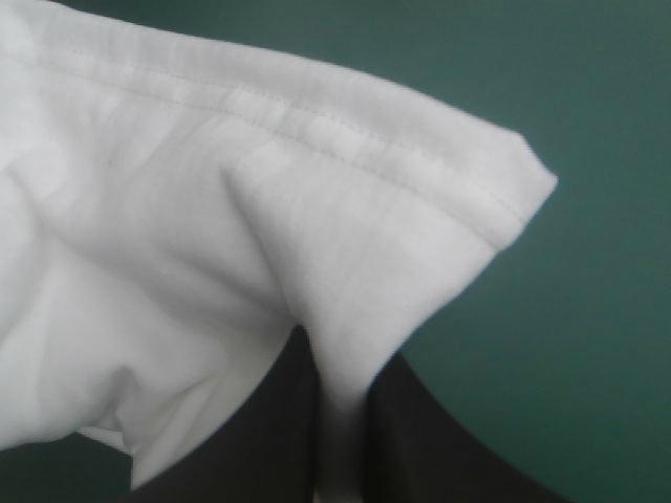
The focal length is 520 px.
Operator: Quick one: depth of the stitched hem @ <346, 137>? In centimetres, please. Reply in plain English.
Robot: The estimated depth of the stitched hem @ <346, 137> from the camera is 14.1 cm.
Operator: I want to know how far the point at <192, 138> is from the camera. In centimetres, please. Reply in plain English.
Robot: The point at <192, 138> appears at a camera distance of 16.4 cm.
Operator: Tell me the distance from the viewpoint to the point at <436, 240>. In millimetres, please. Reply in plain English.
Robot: Seen from the camera, the point at <436, 240> lies at a depth of 124 mm.
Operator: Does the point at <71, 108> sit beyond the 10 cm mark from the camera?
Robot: Yes.
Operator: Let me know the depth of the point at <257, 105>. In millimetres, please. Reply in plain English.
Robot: The estimated depth of the point at <257, 105> from the camera is 156 mm.
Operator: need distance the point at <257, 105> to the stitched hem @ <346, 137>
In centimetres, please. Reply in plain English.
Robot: Between the point at <257, 105> and the stitched hem @ <346, 137>, the distance is 3.3 cm.
